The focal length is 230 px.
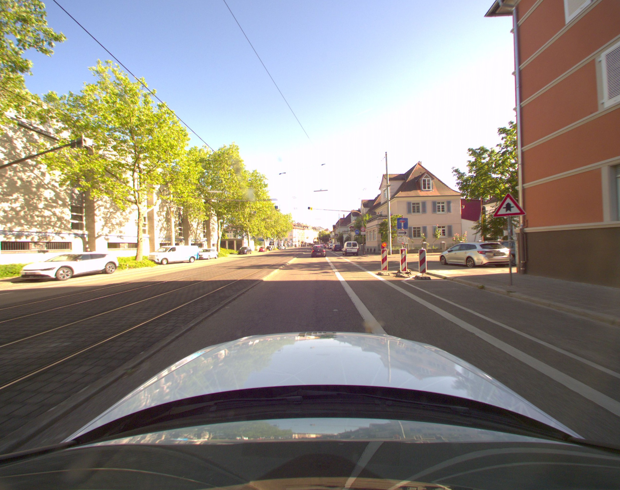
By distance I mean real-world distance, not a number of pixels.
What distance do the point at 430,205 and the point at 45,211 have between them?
37.1m

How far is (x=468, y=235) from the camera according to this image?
2986 centimetres

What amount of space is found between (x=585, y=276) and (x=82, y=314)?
43.8 ft

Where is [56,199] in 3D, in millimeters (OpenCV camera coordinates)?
(-20343, -3424, 18285)

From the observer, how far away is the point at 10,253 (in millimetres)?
15417

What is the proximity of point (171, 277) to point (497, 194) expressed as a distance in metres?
20.7

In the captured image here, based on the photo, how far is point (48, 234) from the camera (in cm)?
1780

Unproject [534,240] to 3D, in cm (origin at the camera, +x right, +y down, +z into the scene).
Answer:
(821, -13, 863)

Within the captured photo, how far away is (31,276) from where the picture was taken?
12604 millimetres

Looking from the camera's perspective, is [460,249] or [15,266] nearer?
[460,249]

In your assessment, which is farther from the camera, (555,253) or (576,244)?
(555,253)

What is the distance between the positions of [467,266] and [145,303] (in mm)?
15447

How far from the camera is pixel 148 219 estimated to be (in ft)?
92.4

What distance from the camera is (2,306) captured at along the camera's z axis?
6.20 m

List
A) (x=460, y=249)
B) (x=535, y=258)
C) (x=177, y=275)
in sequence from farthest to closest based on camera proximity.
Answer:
(x=460, y=249) > (x=177, y=275) > (x=535, y=258)

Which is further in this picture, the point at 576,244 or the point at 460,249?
the point at 460,249

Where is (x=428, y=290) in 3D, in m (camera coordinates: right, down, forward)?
(3.71, 1.49, 7.53)

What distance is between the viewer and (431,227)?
2932 centimetres

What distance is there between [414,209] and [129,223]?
3335 cm

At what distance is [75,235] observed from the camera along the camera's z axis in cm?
1972

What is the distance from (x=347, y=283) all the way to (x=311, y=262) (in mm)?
10163

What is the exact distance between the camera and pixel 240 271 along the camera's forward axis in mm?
12998

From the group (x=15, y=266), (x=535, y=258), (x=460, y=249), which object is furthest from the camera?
(x=15, y=266)
